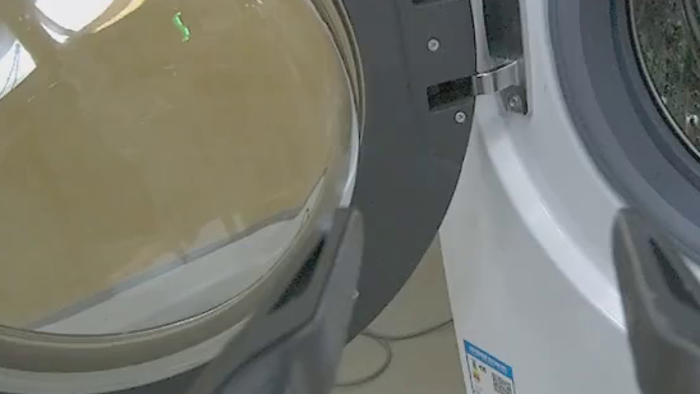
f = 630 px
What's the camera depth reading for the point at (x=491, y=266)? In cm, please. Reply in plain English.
The camera is 54.8cm from the point at (x=491, y=266).
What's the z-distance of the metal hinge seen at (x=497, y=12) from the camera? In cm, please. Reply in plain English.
42.7cm from the camera.
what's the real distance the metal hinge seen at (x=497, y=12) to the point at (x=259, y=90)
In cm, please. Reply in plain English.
Approximately 17.3cm.
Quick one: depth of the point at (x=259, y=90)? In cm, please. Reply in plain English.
Close to 38.3cm.
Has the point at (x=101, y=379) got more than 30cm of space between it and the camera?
yes
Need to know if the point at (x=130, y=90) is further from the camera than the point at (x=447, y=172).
no
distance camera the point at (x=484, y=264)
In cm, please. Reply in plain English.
Its depth is about 55.6cm.
